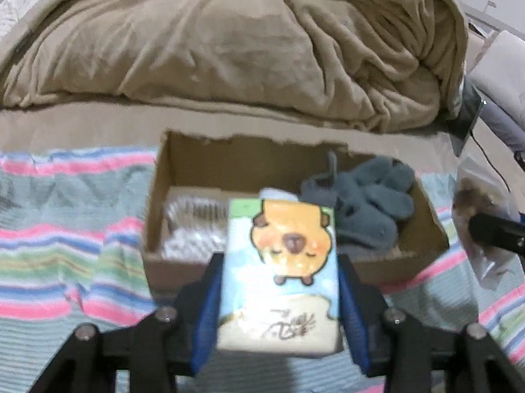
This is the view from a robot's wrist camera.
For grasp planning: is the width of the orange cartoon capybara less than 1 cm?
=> no
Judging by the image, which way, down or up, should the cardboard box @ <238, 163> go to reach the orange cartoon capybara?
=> down
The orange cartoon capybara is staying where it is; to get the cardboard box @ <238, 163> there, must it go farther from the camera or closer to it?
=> closer
